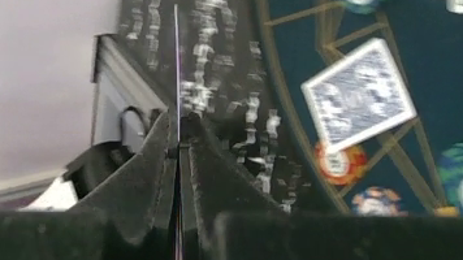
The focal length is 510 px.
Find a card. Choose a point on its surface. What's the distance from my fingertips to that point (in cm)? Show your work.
Where the fingertips would meet: at (180, 123), depth ≈ 14.9 cm
Card: at (357, 99), depth ≈ 39.9 cm
Ahead = object depth - fingertip depth = 39.9 - 14.9 = 25.0 cm
Right of the fingertips ≈ 13.6 cm
Down from the fingertips ≈ 1.4 cm
Total distance = √(ahead² + right² + down²) = √(25.0² + 13.6² + 1.4²) = 28.5 cm
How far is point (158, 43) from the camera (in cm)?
70.3
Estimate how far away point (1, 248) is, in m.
0.032
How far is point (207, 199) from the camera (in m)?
0.083
